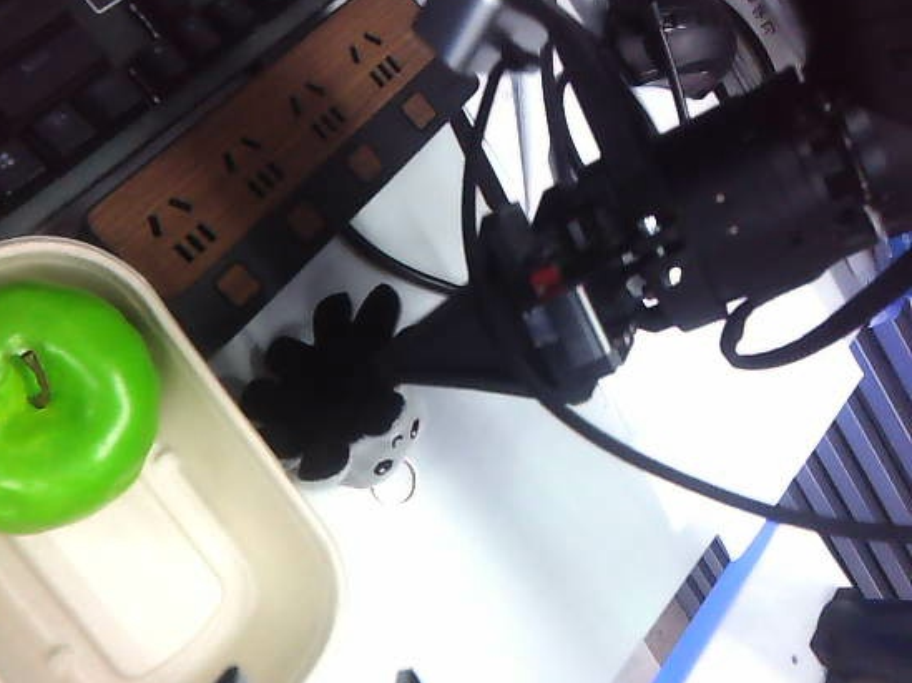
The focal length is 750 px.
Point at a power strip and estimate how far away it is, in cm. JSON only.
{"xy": [238, 203], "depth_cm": 30.4}
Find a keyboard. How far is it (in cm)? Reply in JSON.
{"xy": [2, 93], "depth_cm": 25.8}
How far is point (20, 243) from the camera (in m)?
0.248
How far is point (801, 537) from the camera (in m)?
0.503
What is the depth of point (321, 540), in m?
0.280
